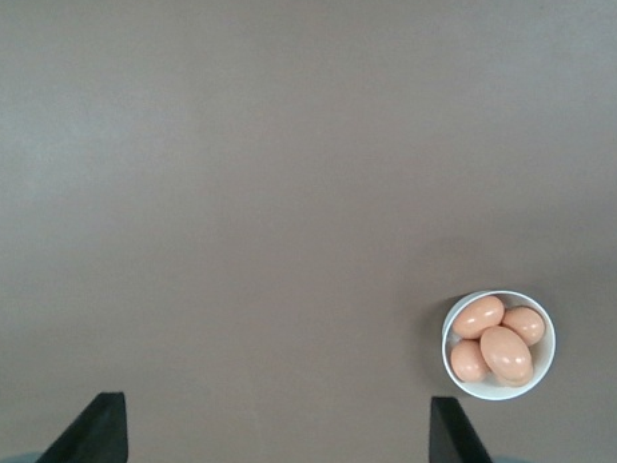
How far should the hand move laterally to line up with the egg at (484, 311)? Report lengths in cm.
The arm's lateral step to align the jaws with the egg at (484, 311) is 18.8 cm to the right.
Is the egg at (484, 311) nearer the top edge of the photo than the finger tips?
Yes.
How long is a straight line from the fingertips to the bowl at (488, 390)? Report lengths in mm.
Measured at the fingertips, my distance to the bowl at (488, 390) is 441 mm.
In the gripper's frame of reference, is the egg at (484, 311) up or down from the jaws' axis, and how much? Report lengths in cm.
The up/down move of the end effector in its own frame that lines it up with the egg at (484, 311) is 7.9 cm down.
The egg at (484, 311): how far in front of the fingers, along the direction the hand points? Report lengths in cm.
Along where the gripper points, the separation between its tips and the egg at (484, 311) is 36.4 cm.
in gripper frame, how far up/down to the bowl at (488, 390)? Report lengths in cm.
The gripper's vertical error to the bowl at (488, 390), expressed in its own frame, is 16.3 cm down.
